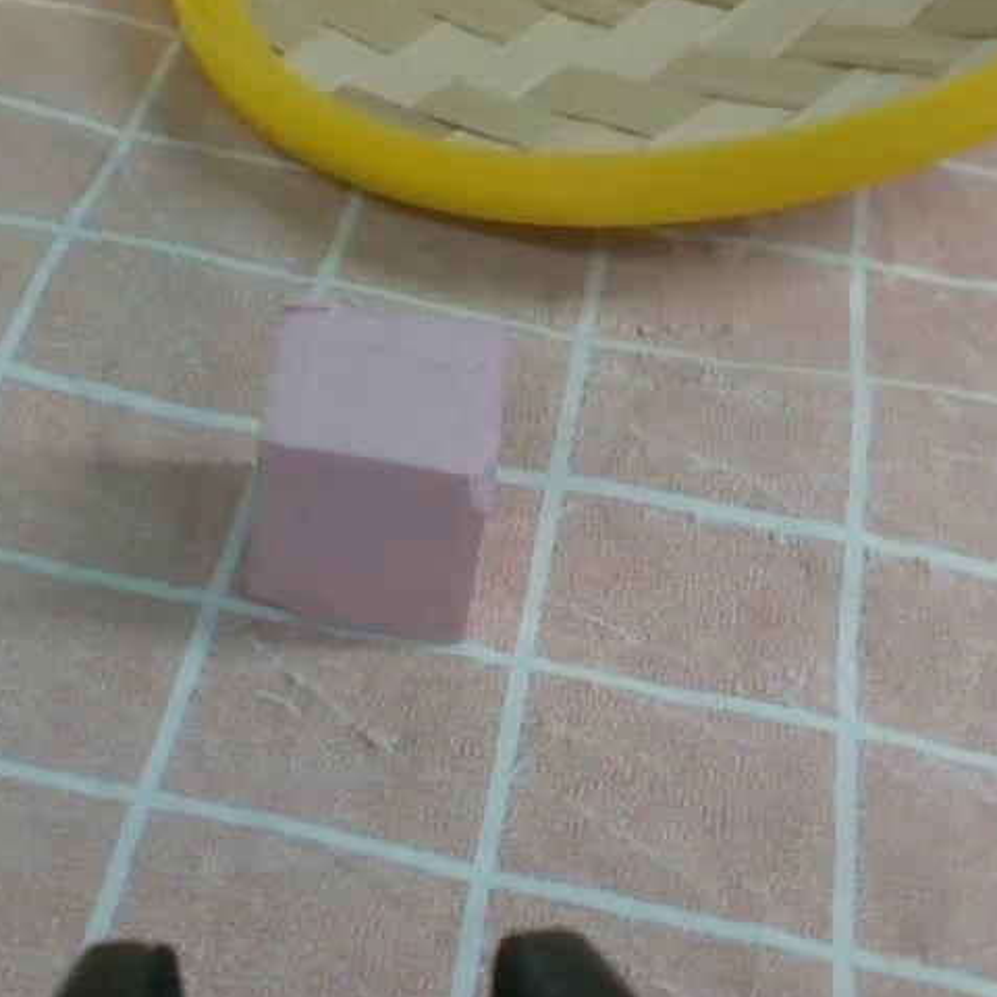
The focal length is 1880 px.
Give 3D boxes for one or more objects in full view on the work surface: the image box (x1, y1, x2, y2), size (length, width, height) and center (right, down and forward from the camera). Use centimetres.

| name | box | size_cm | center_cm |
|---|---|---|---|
| pink block | [243, 303, 509, 644] | [3.3, 3.2, 3.5] | [-1.9, -0.2, 28.1] |

